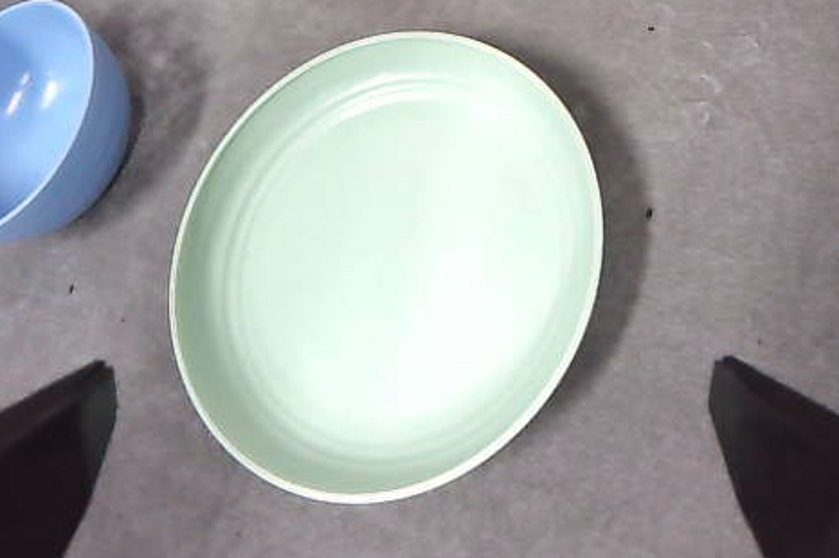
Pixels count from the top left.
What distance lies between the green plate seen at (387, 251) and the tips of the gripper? 237mm
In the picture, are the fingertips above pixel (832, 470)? Yes
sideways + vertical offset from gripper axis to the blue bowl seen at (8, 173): Left: 229mm, then down: 86mm
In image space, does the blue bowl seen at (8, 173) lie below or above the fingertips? Above
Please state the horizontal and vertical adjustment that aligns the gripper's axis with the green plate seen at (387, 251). Left: 11mm, then down: 83mm
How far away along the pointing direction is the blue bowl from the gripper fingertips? 330mm
